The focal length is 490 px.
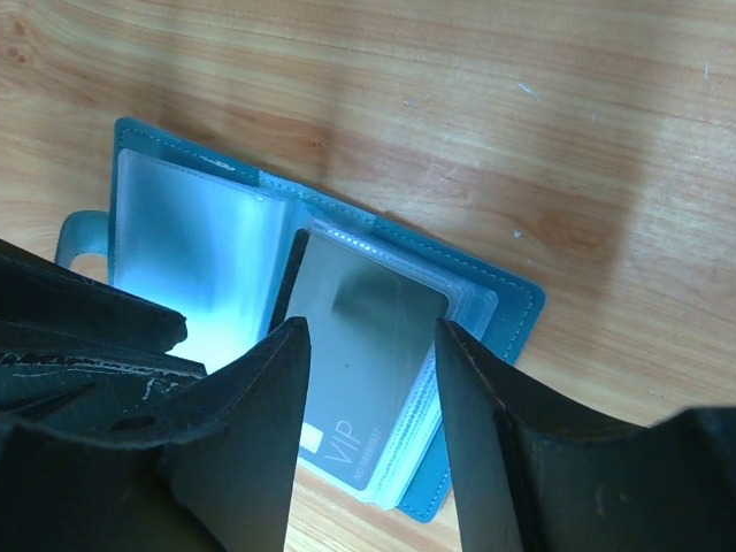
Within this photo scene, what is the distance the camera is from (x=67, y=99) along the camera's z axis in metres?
0.201

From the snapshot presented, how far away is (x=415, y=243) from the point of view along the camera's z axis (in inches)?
6.13

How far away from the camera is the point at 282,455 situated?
0.110 m

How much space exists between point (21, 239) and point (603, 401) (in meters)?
0.264

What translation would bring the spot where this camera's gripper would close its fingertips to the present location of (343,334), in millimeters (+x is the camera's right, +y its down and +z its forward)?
(-5, 2, 13)

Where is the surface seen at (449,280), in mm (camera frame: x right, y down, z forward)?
(24, 1, 146)

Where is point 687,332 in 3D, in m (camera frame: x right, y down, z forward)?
(0.088, 0.016, 0.133)

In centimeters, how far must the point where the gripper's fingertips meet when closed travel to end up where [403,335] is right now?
1.5

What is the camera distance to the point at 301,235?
0.521 ft

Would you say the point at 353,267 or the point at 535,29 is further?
the point at 353,267

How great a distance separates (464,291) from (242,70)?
103 millimetres

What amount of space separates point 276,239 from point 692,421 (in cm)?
14.5

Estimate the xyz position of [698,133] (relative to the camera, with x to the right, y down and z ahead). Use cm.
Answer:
(8.1, -3.5, 11.9)

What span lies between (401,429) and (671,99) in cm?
12.3

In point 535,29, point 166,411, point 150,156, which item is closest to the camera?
point 166,411

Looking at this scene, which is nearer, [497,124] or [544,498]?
[544,498]

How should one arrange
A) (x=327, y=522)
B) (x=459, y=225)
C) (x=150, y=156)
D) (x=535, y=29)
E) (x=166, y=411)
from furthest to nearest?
1. (x=327, y=522)
2. (x=150, y=156)
3. (x=459, y=225)
4. (x=535, y=29)
5. (x=166, y=411)

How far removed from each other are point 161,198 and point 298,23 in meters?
0.075

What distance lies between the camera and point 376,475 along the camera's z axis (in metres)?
0.174

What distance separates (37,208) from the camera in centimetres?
22.9

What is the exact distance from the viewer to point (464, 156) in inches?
5.65

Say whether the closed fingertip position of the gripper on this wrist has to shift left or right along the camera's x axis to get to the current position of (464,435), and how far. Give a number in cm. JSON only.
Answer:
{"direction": "right", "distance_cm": 2.5}

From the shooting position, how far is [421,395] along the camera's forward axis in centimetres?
15.8

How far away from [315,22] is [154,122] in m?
0.077

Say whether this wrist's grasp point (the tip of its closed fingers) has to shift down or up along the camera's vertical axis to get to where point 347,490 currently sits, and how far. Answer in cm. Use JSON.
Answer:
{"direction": "down", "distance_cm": 6.1}

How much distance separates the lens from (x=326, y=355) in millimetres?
167
